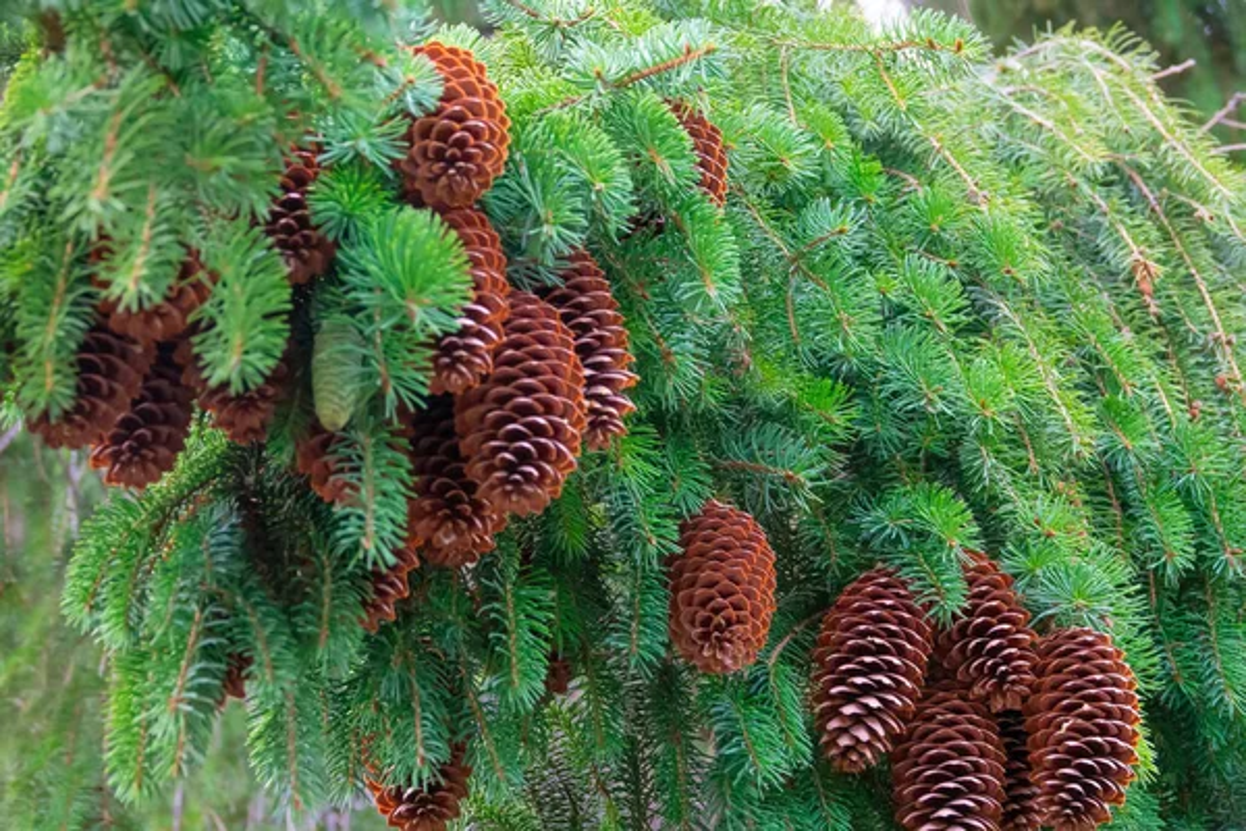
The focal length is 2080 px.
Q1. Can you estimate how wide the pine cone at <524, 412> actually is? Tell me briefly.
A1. About 2.3 inches, judging by the image.

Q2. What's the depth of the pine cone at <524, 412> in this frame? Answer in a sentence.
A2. I'd estimate 36.3 inches.

